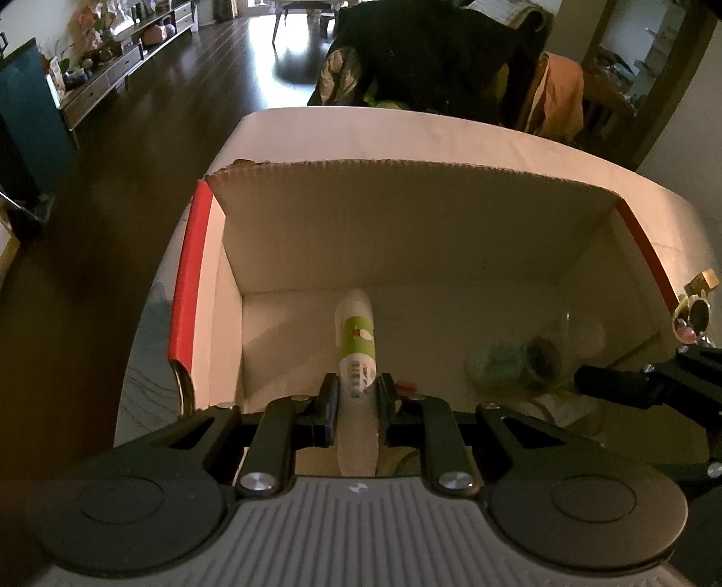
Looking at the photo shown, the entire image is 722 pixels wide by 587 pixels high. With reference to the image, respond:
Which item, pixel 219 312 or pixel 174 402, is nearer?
pixel 219 312

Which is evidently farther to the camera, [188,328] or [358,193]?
[358,193]

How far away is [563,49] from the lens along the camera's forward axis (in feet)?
4.120

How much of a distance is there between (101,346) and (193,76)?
218.5cm

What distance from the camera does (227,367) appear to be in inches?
6.62

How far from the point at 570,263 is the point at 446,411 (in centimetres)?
22.5

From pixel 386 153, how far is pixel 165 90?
2529 millimetres

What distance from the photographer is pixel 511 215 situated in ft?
0.641

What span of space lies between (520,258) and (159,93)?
106.08 inches

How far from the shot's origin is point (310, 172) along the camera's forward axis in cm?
15.6

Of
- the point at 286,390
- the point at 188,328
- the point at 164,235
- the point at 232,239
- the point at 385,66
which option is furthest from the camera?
the point at 164,235

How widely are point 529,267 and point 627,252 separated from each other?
0.084 metres

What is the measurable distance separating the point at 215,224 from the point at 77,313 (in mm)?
1311

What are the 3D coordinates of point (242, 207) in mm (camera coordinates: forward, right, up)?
(165, -60, 49)

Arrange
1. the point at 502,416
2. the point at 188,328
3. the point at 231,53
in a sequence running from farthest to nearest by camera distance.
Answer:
the point at 231,53
the point at 188,328
the point at 502,416

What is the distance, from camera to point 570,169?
382 mm

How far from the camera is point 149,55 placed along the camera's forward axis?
189.7 cm

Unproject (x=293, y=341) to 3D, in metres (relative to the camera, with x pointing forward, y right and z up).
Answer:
(0.220, -0.043, -0.026)

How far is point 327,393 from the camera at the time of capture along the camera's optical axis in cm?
12.3

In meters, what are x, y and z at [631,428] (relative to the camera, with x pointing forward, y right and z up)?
(0.175, 0.202, -0.093)

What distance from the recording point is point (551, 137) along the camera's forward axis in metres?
0.868

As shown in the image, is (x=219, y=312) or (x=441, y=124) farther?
(x=441, y=124)

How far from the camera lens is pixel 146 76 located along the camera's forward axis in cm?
198.4
